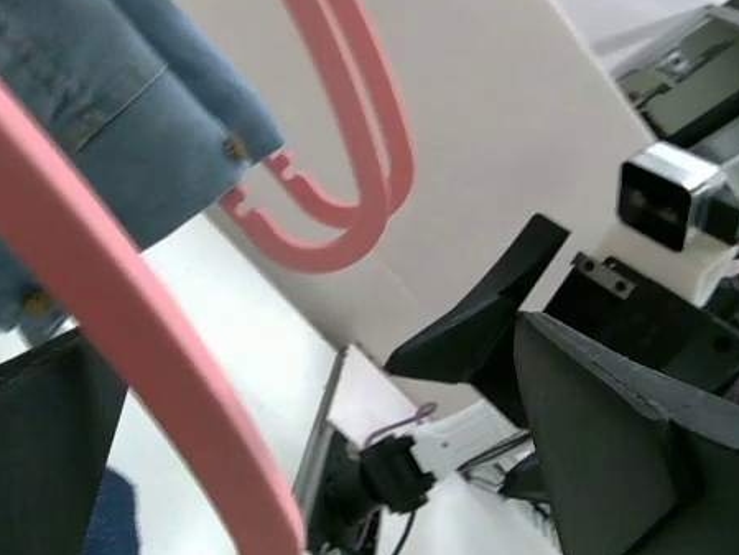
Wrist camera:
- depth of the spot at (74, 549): 12.0 cm
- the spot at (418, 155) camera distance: 91.1 cm
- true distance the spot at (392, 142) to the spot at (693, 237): 16.3 cm
